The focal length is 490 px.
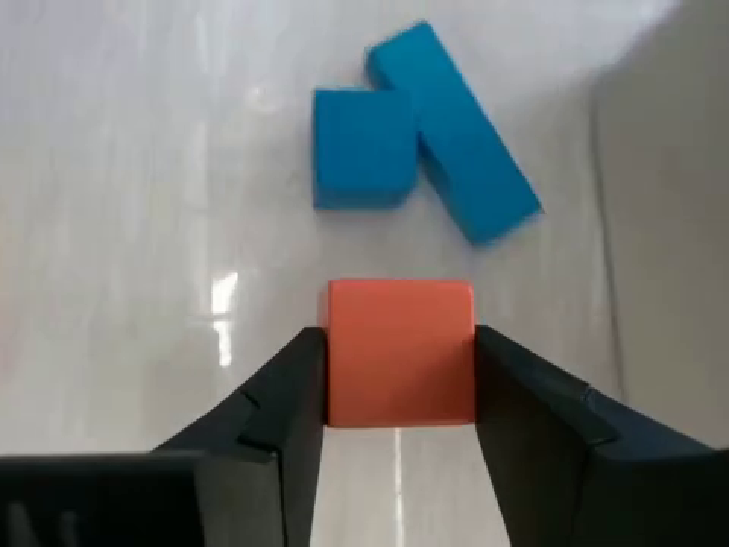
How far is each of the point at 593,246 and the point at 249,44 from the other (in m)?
0.141

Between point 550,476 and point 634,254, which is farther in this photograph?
point 634,254

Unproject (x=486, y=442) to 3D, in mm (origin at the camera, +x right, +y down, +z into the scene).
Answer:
(24, 33, 96)

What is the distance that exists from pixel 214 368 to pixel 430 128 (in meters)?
0.103

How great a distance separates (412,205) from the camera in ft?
0.564

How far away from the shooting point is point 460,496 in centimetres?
16.5

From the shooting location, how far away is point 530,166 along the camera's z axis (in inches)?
7.07

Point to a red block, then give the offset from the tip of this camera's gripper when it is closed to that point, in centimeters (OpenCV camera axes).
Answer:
(400, 353), offset (-0.3, -0.3, -1.4)

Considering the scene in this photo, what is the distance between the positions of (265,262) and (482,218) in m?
0.072

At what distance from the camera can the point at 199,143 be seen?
0.163 m

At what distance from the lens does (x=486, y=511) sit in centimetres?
16.6

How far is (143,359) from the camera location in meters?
0.156

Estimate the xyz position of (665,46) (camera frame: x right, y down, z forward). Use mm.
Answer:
(85, -64, 138)

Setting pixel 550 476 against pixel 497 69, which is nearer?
pixel 550 476

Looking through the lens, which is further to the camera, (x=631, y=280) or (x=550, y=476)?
(x=631, y=280)

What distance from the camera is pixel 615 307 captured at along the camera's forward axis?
6.87 inches

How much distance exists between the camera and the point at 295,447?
2.70 inches

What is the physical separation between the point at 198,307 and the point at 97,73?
3.28 inches
